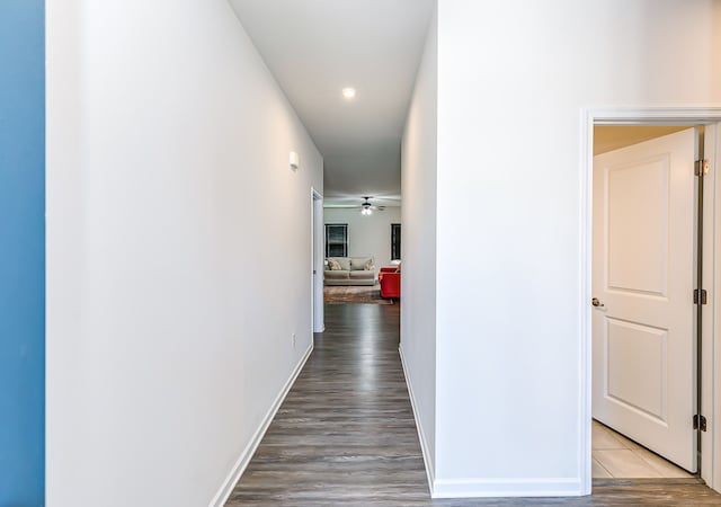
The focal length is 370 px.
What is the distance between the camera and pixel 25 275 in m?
0.80

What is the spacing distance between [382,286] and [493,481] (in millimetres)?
6877

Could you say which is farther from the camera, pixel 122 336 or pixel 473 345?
pixel 473 345

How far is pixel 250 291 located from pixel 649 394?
254cm

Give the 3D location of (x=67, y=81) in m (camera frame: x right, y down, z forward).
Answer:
(-0.74, -0.43, 0.92)

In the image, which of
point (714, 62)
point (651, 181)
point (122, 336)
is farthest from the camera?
point (651, 181)

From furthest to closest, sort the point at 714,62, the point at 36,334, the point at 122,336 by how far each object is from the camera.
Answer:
the point at 714,62
the point at 122,336
the point at 36,334

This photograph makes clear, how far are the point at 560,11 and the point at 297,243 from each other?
2798mm

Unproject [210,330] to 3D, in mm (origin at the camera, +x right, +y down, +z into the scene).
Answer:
(-711, 365, 1727)

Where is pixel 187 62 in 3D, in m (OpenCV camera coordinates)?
(-0.72, -0.80, 1.52)

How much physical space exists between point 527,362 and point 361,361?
2.48 m

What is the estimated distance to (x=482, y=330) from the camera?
1868mm

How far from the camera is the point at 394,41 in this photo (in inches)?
91.3

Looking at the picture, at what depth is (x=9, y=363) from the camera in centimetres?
76

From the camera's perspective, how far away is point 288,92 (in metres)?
3.12

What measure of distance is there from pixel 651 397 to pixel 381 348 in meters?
2.82

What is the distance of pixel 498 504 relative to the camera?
5.94ft

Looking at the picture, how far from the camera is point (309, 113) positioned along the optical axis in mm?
3605

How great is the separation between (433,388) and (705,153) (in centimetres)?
193

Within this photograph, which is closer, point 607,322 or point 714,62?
point 714,62

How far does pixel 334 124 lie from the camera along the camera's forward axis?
13.0 ft

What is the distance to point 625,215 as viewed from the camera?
2.35m

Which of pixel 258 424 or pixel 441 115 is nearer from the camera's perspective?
pixel 441 115
